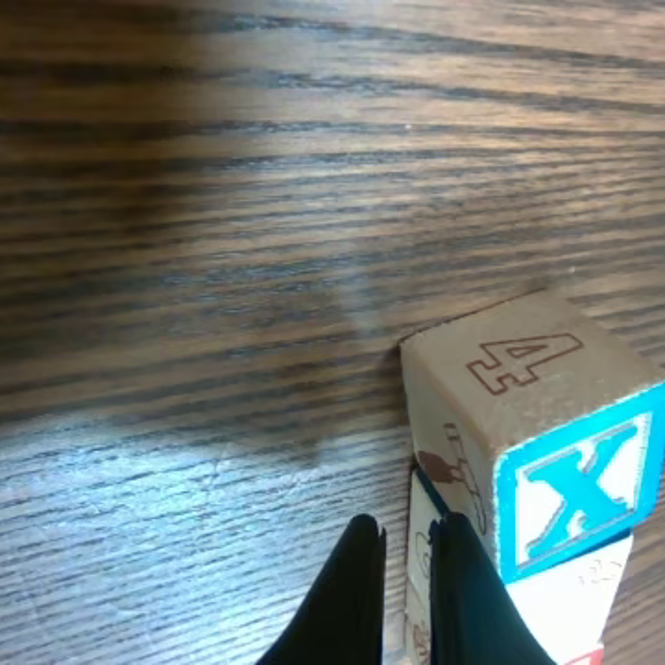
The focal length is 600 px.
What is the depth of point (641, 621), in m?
0.194
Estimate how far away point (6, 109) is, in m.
0.062
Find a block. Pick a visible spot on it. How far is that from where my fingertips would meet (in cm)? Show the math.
Where the fingertips would meet: at (394, 546), depth ~ 9.5 cm
Block: at (542, 405), depth ~ 8.2 cm
Forward = object depth - fingertip depth = 8.2 - 9.5 = -1.3 cm
Right of the fingertips ~ 2.0 cm
Down from the fingertips ~ -2.4 cm
Total distance = sqrt(forward**2 + right**2 + down**2) = sqrt((-1.3)**2 + 2.0**2 + (-2.4)**2) = 3.4 cm
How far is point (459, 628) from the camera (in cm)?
6.2
